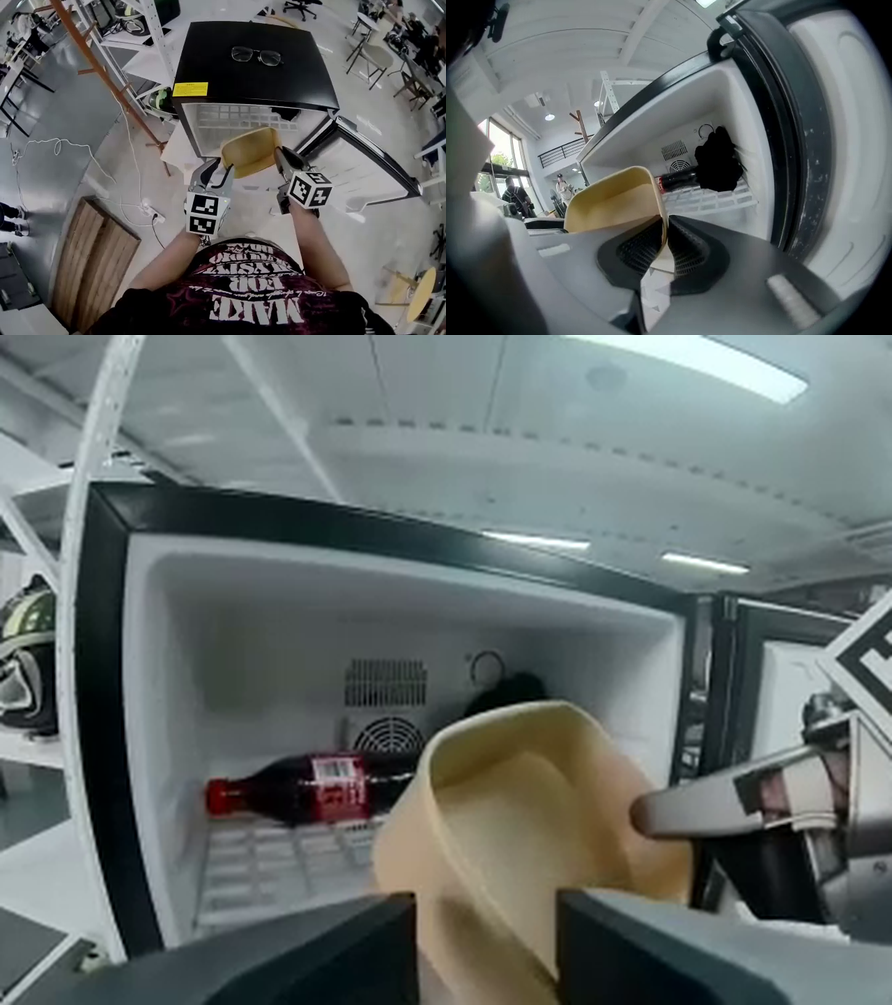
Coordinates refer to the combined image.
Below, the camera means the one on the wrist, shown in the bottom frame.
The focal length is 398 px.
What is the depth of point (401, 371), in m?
2.028
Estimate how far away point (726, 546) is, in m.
4.187
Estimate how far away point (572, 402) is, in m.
2.257
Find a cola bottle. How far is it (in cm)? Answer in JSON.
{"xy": [303, 791], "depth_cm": 30.2}
